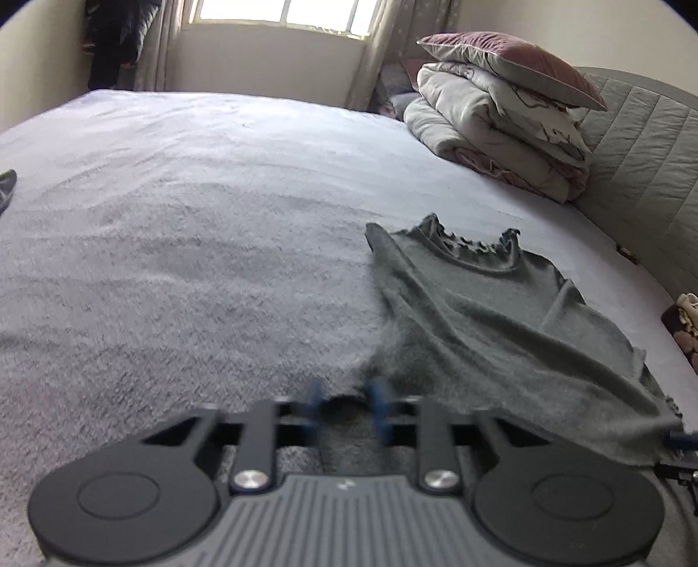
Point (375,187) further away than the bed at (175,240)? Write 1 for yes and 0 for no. 1
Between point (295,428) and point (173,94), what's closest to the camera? Point (295,428)
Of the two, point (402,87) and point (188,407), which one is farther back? Point (402,87)
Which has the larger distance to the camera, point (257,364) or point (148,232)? Point (148,232)
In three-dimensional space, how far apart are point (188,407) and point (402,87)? 86.8 inches
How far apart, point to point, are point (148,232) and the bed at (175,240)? 1.2 inches
